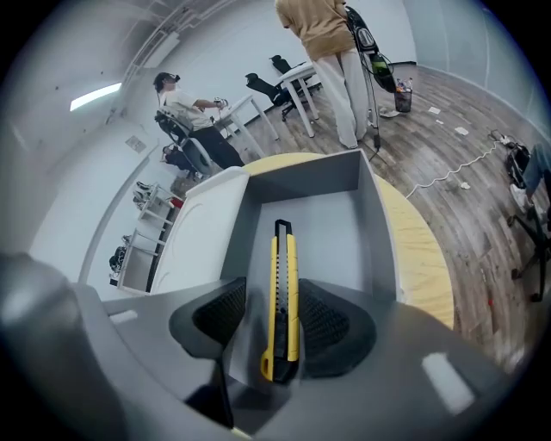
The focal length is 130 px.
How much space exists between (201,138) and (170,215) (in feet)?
8.549

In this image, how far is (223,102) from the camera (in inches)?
41.14

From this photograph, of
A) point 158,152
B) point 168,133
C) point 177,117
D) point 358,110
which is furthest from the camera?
point 158,152

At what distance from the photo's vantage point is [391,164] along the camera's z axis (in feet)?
2.408

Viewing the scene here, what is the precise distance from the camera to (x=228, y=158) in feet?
4.379

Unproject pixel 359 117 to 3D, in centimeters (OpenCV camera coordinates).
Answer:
(66.9, -77.1, 76.7)

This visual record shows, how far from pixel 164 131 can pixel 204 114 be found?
43.2 cm

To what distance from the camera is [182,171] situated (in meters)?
3.205

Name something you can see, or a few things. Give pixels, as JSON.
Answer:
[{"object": "open grey box", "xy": [379, 226]}]

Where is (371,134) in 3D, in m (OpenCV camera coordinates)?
(0.914, -0.761, 0.935)

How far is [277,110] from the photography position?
240.8 centimetres

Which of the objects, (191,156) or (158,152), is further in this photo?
(158,152)

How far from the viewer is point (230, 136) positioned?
3.021 metres

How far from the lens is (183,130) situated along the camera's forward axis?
0.920 m

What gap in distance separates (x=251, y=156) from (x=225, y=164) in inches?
24.16

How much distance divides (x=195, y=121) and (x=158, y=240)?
2048 mm

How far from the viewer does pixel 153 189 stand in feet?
7.040
